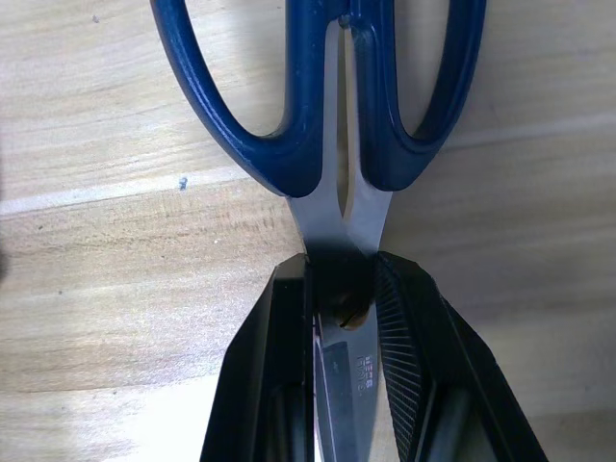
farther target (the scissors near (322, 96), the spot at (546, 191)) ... The spot at (546, 191)
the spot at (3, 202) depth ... 4.7 inches
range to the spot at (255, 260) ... 4.5 inches
